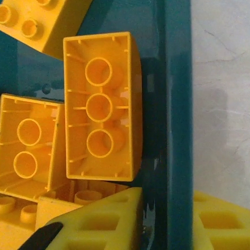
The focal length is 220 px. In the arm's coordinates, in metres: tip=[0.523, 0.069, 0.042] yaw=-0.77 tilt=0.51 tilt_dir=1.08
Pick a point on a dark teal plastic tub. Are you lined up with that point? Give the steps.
Dark teal plastic tub: at (176, 92)
Where the gripper would land: (162, 191)
Gap right in the image ~ 0.011 m
Gap up in the image ~ 0.039 m
Image right, in the arm's axes = (cos(yaw), sin(yaw)) = (cos(-0.77), sin(-0.77)) = (0.718, -0.696)
Image up, in the arm's axes = (-sin(yaw), cos(yaw)) = (0.696, 0.718)
Move = gap right * image right + gap up * image up = 0.011 * (0.718, -0.696) + 0.039 * (0.696, 0.718) = (0.035, 0.020) m
New position = tip + move = (0.523, 0.069) + (0.035, 0.020) = (0.558, 0.089) m
Length of the move = sqrt(0.035**2 + 0.020**2) = 0.040 m
Lined up (within 0.02 m)? 0.040 >= 0.02, so no
